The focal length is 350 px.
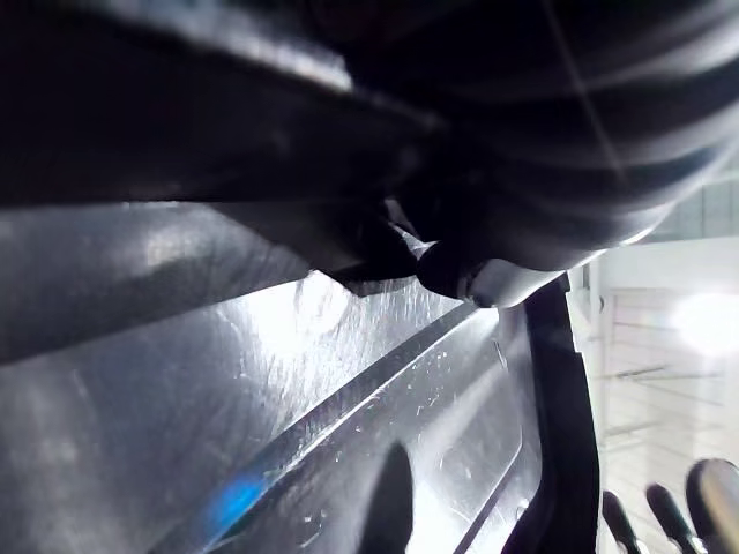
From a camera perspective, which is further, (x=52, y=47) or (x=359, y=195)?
(x=359, y=195)

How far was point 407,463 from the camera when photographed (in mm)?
118

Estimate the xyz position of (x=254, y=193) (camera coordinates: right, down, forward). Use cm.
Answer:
(-2.7, -2.1, 7.7)

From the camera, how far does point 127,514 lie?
59 mm

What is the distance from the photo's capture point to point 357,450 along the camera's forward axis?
0.334ft

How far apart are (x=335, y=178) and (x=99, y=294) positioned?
5.1 centimetres

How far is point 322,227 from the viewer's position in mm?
94

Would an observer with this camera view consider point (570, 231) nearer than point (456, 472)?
Yes

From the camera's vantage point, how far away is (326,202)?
0.301 ft

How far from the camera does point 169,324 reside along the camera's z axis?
0.216ft

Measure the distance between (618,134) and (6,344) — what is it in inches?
3.78

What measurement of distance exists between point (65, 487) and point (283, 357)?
0.04 metres

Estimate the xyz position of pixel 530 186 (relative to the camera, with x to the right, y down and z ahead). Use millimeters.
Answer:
(30, -20, 68)

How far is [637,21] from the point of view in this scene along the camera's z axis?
0.142ft

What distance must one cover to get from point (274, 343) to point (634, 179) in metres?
0.08

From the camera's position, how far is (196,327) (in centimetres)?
7.0

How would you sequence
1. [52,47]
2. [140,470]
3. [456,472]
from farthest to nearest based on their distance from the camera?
[456,472] → [140,470] → [52,47]

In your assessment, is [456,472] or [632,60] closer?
[632,60]

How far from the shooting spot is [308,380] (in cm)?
9.0

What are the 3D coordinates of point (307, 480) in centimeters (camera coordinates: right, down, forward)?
(-1.8, 4.8, 8.8)

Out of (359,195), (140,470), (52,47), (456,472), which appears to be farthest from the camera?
(456,472)

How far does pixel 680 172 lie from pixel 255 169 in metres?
0.08
